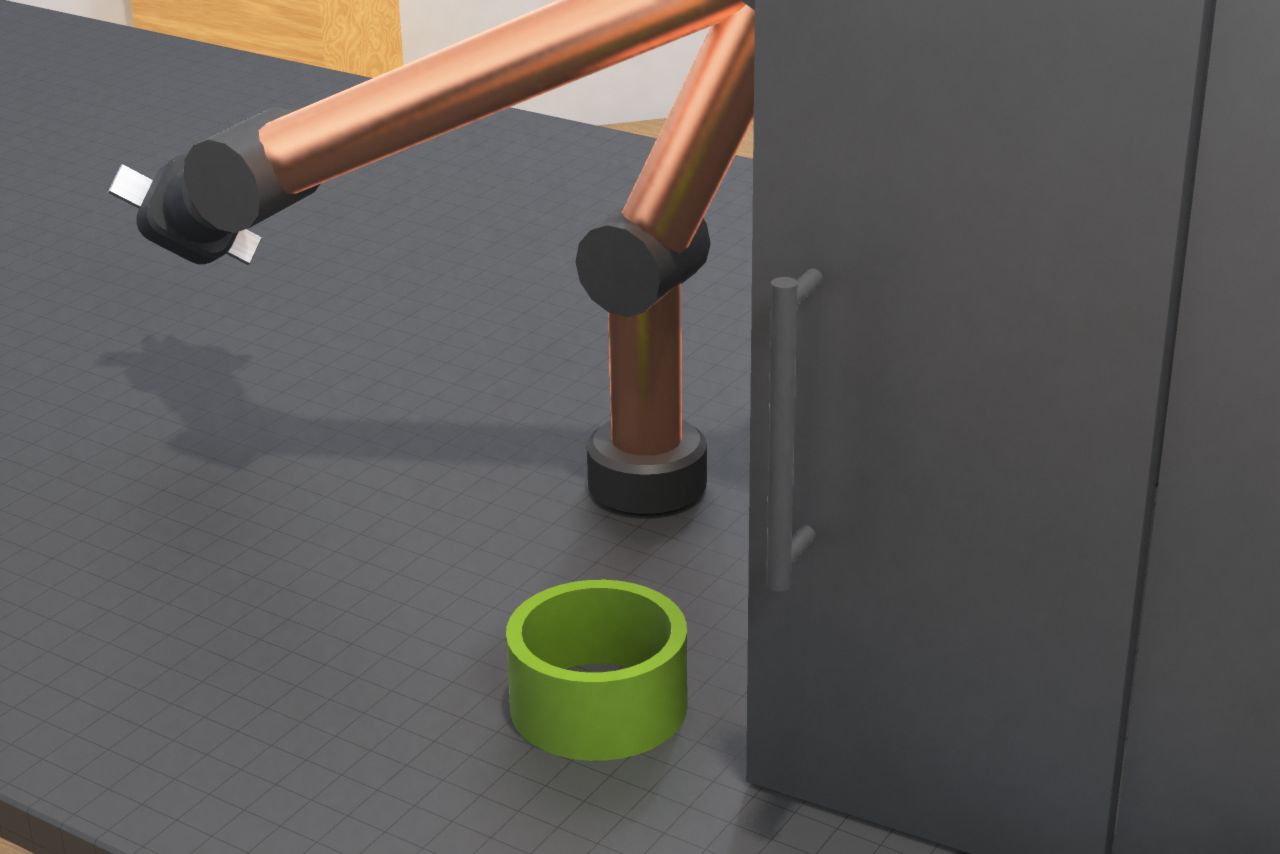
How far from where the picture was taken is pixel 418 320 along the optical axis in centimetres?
148.5

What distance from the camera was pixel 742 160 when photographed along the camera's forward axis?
1747mm

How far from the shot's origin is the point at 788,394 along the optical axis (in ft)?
2.828

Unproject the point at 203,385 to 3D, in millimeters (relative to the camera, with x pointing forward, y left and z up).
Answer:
(1401, 294, 28)

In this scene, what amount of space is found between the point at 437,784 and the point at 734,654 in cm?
18.5

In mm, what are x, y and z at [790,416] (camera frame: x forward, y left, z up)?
(868, -63, 4)

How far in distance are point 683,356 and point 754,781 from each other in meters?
0.471

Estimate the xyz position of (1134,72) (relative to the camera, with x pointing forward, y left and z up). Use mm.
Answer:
(765, -182, 131)

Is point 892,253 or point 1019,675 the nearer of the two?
point 892,253

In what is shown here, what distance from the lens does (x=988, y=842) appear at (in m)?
0.958

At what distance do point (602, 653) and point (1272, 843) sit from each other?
363 millimetres

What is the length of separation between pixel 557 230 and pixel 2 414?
0.460 m

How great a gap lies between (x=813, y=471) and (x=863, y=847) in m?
0.190

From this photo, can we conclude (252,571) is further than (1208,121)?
Yes

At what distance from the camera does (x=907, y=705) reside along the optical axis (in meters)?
0.946

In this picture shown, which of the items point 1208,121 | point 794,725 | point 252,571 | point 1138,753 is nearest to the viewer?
point 1208,121

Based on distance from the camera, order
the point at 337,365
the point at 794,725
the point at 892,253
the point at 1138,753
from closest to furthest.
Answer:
the point at 892,253, the point at 1138,753, the point at 794,725, the point at 337,365

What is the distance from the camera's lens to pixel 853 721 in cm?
96.6

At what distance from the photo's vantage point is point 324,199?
1.686 metres

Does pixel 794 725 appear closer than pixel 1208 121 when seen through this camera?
No

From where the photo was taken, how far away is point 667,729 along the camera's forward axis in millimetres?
1048

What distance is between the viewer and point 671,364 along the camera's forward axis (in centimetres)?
121.5

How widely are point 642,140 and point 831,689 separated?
0.910m
